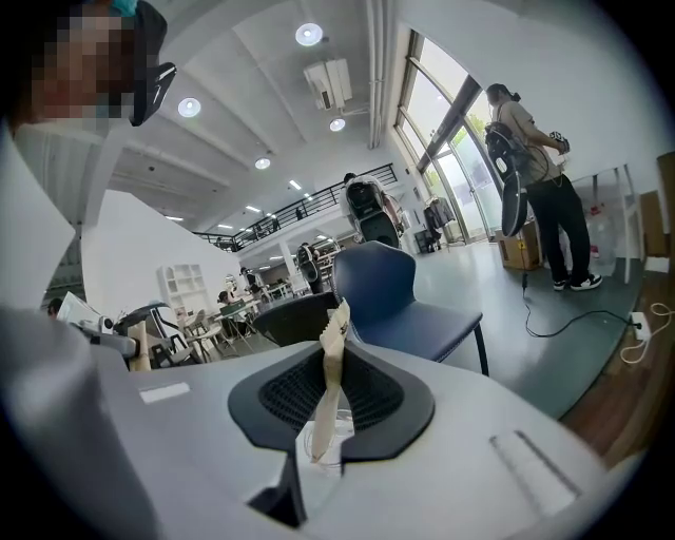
How far off is point 288,134 from whoever took this picture in metres? Just the number.
=> 4.66
How much is the distance from point 313,152 to point 288,134 in metres? Just the number.
=> 1.20
Checking: how far is point 323,178 from my camera right now in metres? Just the number.
=> 6.06
Give me the direct distance from point 372,161 to point 424,152. Use metres. Just the number.
=> 2.55
Estimate the camera's range to point 469,194. Use metres. Just the number.
=> 2.57
Work out how far point 313,152 is from the camera's viewpoint. Use metres. Just the number.
=> 5.51
which one is more distant point 424,152 or point 485,227
=> point 424,152
Between point 469,194 and point 323,178, how far is it in metres? Just the number.
=> 5.25
